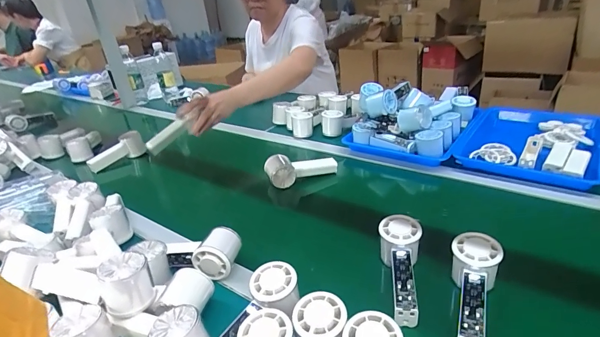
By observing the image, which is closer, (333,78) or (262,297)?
(262,297)

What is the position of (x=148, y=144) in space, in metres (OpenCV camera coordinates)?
(-0.375, -0.060, 0.888)

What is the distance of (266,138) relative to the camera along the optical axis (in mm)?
1043

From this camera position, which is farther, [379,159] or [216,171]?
[216,171]

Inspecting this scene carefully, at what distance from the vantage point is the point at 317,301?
392mm

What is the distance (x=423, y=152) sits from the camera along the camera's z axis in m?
0.77

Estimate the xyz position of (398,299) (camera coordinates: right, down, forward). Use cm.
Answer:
(11.6, 15.5, 42.4)

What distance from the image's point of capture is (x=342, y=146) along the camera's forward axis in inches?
35.59

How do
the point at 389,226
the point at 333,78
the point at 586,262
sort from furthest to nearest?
the point at 333,78 → the point at 586,262 → the point at 389,226

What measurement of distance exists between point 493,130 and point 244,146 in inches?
26.97

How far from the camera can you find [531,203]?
0.65 metres

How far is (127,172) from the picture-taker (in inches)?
39.94

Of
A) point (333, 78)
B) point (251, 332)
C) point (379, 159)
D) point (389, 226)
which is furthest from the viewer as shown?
point (333, 78)

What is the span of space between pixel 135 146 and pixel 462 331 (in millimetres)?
932

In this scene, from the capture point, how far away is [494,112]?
93.8cm

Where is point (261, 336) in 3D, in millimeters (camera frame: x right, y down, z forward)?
(-39, 171, 365)

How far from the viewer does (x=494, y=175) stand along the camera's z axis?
0.71m

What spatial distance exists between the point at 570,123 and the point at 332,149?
22.37 inches

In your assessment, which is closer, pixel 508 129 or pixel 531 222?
pixel 531 222

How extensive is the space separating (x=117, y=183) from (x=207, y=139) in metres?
0.29

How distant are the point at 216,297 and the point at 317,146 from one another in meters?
0.53

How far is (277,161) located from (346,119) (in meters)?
0.32

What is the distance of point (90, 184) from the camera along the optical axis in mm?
733
